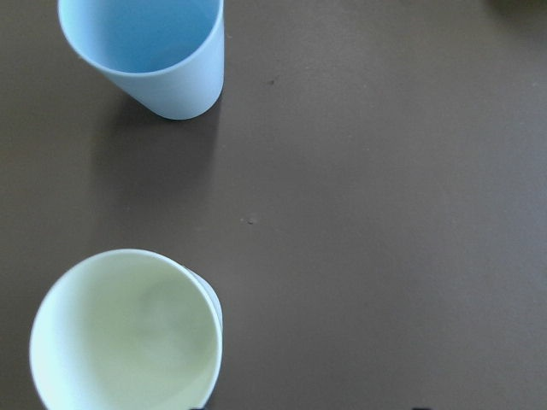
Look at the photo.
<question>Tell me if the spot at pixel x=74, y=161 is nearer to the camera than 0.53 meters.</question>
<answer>yes</answer>
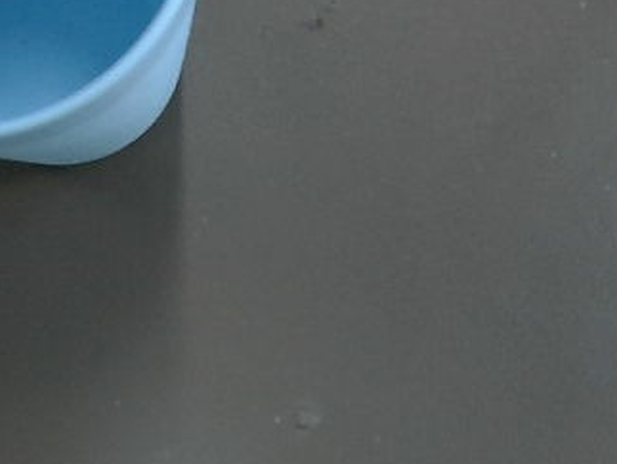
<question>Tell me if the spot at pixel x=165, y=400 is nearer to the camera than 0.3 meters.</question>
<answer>yes</answer>
